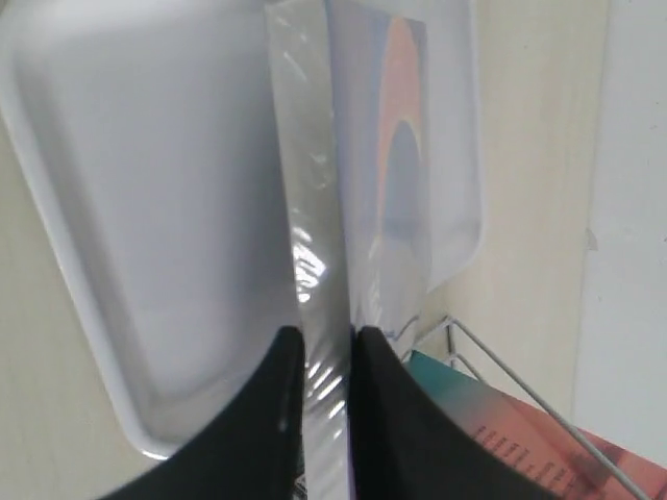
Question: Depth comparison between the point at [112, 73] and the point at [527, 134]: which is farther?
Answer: the point at [527, 134]

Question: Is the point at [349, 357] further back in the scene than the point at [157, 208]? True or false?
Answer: false

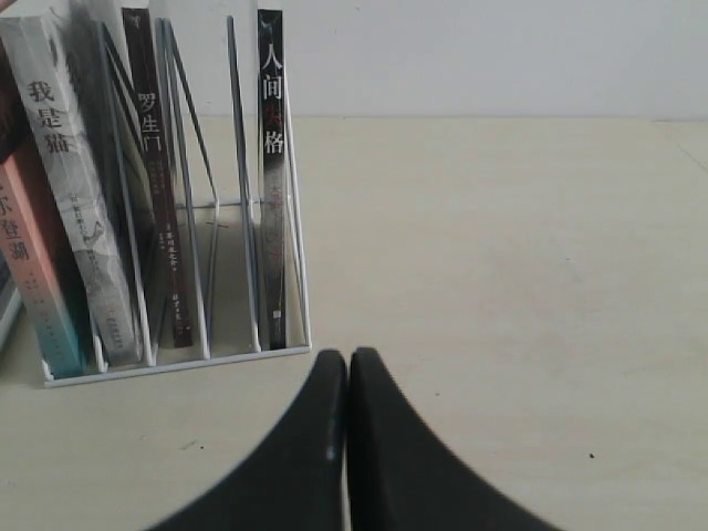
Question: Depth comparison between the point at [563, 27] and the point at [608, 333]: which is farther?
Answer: the point at [563, 27]

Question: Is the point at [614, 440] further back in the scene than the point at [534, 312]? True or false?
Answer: false

